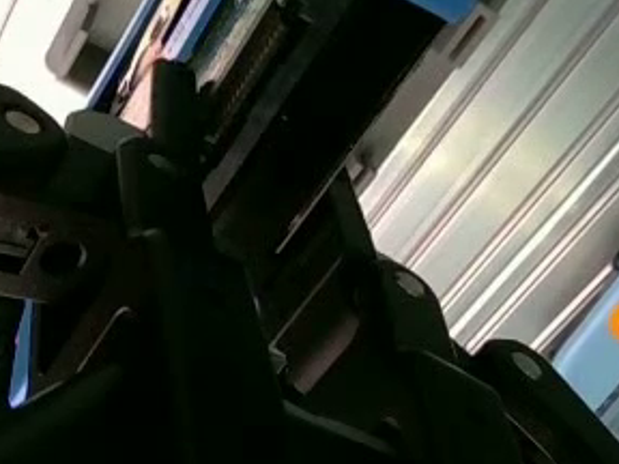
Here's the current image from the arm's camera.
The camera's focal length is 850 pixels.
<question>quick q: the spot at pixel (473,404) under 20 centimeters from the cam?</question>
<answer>Yep.</answer>
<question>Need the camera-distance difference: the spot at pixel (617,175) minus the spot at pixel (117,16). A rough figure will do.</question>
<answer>The spot at pixel (617,175) is farther by 10 centimeters.</answer>
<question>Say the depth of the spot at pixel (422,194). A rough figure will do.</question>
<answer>About 55 centimeters from the camera.</answer>
